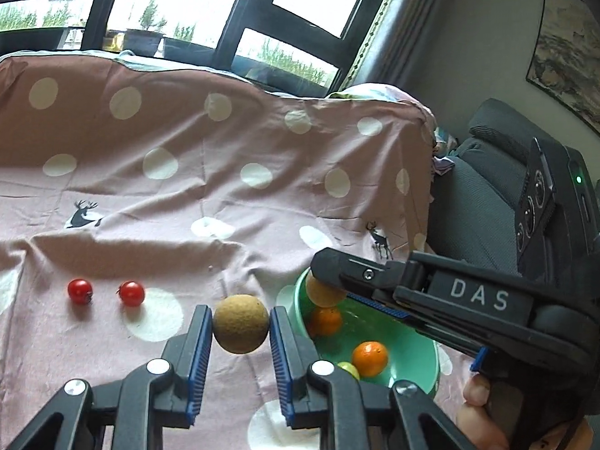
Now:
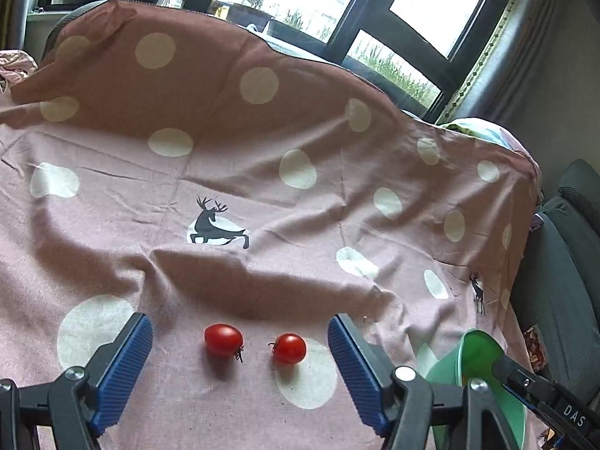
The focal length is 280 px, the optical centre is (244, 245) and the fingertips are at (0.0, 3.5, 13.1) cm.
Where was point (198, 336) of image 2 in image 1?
[66, 292]
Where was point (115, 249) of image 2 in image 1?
[8, 239]
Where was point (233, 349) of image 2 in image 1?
[83, 295]
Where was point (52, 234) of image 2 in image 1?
out of view
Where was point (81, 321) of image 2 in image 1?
out of view
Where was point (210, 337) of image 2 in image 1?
[70, 290]
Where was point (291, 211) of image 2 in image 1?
[150, 197]
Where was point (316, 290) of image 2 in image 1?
[156, 249]
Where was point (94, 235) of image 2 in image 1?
[1, 237]
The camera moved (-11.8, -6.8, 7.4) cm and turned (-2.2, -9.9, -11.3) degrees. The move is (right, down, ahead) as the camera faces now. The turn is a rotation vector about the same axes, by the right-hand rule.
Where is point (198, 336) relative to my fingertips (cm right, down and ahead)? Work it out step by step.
Match in image 1: (66, 292)
Lens distortion: noticeable, but triangulation still works here
Corrected for the turn = (66, 292) rotated by (2.2, 9.9, 11.3) degrees = (124, 249)
Shift in y = 249 - 336 = -87 px
Pixels from centre = 249 - 245 = 4 px
Depth = (focal length * move down - pixels from centre * move ahead) / shift = (280 * (-6.8) - 4 * 7.4) / (-87) = (-1904 - 29.6) / (-87) = -1933.6 / (-87) = 22.2 cm
Right of the camera ~ -3.8 cm
Down from the camera ~ 7.6 cm
Offset = (right, down, depth) - fingertips = (-3.8, 7.6, 22.2) - (0.0, 3.5, 13.1) = (-3.8, 4.1, 9.1) cm
Between the fingers? no
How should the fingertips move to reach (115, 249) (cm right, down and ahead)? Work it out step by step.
Match in image 1: (8, 239)
Lens distortion: too large to triangulate
Depth ~ 20.2 cm
Right of the camera ~ -10.0 cm
Down from the camera ~ 0.3 cm
Offset = (right, down, depth) - fingertips = (-10.0, 0.3, 20.2) - (0.0, 3.5, 13.1) = (-10.0, -3.2, 7.1) cm
Between the fingers? no
